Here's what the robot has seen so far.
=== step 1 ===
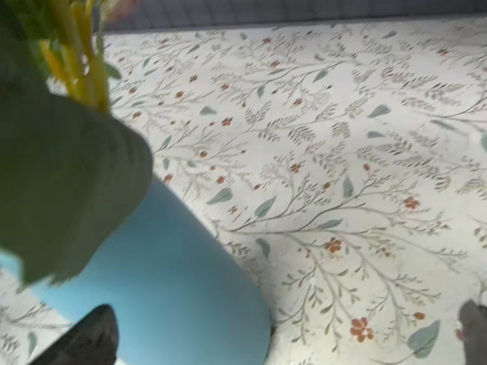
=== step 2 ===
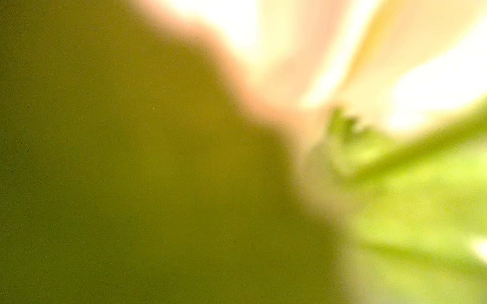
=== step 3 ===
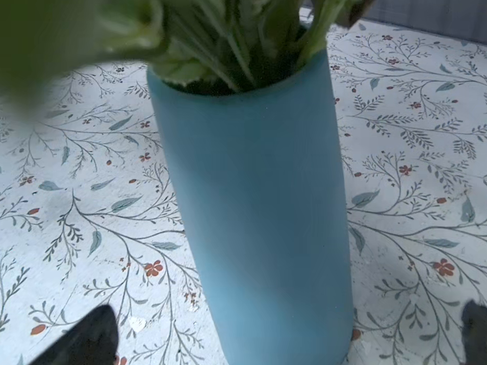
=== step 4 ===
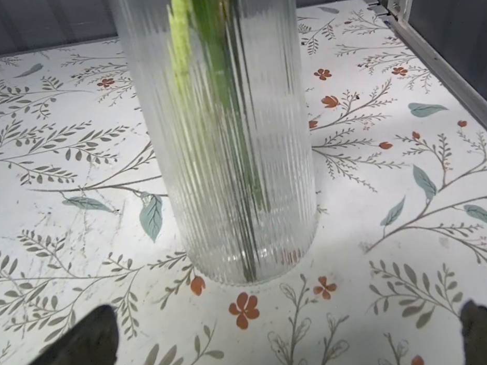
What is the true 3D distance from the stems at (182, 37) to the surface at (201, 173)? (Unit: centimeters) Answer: 6.5 centimeters.
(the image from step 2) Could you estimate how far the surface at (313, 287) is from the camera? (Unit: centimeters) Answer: 3.3 centimeters.
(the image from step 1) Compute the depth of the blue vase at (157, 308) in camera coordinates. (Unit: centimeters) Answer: 21.3 centimeters.
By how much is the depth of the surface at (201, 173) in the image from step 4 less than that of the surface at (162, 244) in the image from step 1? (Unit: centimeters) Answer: 3.2 centimeters.
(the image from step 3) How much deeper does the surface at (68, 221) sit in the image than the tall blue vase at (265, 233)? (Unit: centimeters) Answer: 23.5 centimeters.
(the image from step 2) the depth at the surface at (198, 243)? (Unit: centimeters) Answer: 3.1 centimeters.
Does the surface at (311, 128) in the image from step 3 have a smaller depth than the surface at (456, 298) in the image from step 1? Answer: Yes.
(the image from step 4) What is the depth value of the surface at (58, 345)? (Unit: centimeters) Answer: 9.2 centimeters.
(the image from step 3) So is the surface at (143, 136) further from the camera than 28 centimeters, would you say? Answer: Yes.
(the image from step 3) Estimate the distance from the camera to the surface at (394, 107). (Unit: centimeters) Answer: 42.4 centimeters.
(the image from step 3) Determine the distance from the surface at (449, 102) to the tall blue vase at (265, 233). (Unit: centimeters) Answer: 37.8 centimeters.
